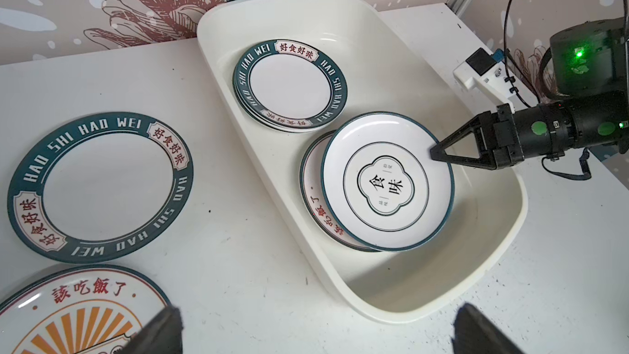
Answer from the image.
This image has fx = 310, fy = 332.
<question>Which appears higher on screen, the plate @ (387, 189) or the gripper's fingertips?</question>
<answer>the plate @ (387, 189)</answer>
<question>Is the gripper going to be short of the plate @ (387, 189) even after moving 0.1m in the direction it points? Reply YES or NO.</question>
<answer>YES</answer>
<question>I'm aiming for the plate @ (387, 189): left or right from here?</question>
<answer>right</answer>
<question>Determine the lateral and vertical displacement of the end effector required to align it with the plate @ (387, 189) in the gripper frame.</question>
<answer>0.106m right, 0.168m down</answer>
